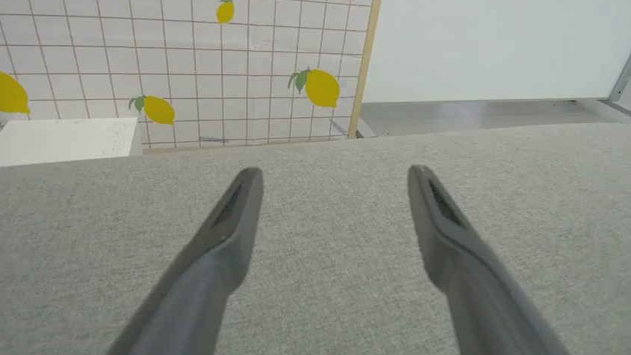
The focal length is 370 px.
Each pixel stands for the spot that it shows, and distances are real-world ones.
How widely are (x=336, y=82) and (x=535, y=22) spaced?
755 millimetres

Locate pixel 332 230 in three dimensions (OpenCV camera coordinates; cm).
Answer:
(0.9, 2.9, 20.5)

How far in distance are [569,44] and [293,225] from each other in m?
1.397

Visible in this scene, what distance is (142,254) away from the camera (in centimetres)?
17.9

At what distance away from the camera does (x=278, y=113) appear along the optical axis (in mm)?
804

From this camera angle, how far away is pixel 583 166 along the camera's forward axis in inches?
12.35

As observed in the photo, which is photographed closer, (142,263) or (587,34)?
(142,263)

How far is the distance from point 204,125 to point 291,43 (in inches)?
9.86

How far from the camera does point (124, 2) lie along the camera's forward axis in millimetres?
594

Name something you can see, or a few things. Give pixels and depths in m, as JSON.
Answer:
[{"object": "white box", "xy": [56, 142], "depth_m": 0.629}, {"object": "lemon-patterned screen", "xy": [105, 8], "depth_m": 0.591}]

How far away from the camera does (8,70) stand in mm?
605

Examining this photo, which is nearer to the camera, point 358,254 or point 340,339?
point 340,339

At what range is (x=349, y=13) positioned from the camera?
28.16 inches

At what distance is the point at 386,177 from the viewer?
260mm

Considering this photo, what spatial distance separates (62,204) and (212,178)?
0.276 ft

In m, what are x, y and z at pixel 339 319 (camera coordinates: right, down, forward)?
(0.010, 0.060, 0.159)

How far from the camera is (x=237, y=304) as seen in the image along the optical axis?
160 millimetres

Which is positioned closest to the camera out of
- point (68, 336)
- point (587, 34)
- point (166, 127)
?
point (68, 336)
